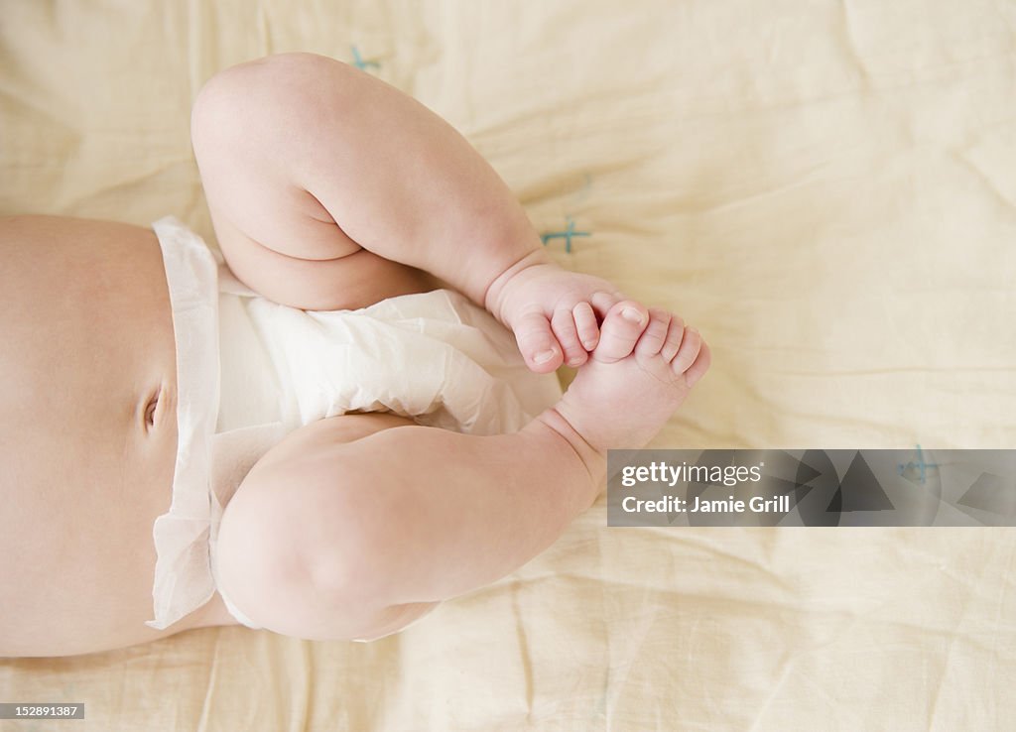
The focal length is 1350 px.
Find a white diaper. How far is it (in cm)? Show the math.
Location: (305, 387)
Opposite edges: (180, 435), (497, 323)
Apparent size = sqrt((497 - 180)**2 + (435 - 323)**2) = 336 px
Real size ~ 14.5 cm
Distance = focal length * real size / apparent size = 1350 * 14.5 / 336 = 58.3 cm
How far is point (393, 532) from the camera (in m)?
0.51
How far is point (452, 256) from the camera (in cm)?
59.5
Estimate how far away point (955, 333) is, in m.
0.62
